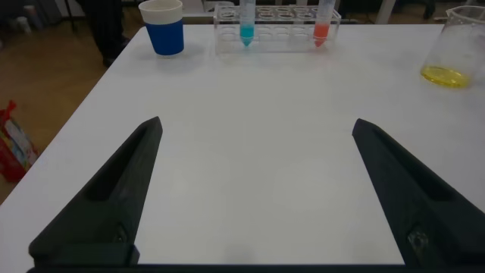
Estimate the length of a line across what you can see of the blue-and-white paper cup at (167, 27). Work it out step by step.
Physical size ≈ 6.4 cm
Endpoints: (146, 28), (182, 27)
Size in the image = √((182 − 146)² + (28 − 27)²) = 36 px
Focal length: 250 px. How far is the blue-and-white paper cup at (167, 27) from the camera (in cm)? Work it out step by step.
Distance = focal length × physical size ÷ size in the image = 250 × 6.4 ÷ 36 = 44.4 cm
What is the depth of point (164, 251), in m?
0.216
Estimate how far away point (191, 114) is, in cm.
35.4
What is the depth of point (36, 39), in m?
2.326
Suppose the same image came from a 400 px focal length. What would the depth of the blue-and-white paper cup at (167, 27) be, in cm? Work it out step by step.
Distance = focal length × physical size ÷ size in the image = 400 × 6.4 ÷ 36 = 71.1 cm
